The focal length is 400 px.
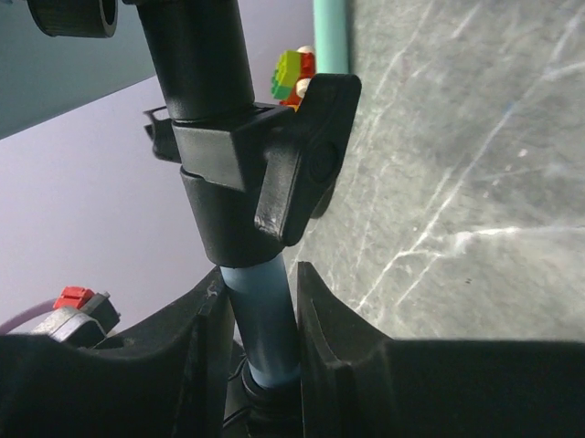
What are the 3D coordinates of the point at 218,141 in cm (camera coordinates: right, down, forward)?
(-1.6, -1.7, 8.6)

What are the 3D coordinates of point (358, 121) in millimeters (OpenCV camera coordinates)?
(63, -93, 379)

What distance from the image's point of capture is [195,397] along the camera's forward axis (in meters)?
0.075

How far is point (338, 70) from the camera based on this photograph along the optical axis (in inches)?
15.46

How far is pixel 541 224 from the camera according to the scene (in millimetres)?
182

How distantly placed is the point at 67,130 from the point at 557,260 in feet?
1.972

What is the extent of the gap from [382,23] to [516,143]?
0.202 metres

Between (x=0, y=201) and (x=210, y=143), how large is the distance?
2.152 feet

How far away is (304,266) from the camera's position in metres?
0.139

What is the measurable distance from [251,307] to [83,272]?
0.664 metres

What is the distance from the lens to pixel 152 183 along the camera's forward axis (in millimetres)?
623

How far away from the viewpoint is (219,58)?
87 mm

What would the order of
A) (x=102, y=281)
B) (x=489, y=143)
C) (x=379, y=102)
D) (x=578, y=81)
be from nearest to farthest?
(x=578, y=81)
(x=489, y=143)
(x=379, y=102)
(x=102, y=281)

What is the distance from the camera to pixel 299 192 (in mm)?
83

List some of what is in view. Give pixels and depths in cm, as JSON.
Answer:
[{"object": "clamp", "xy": [251, 182], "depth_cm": 8.8}]

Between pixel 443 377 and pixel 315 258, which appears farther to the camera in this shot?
pixel 315 258

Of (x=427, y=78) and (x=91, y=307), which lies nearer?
(x=91, y=307)

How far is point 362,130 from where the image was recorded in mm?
371
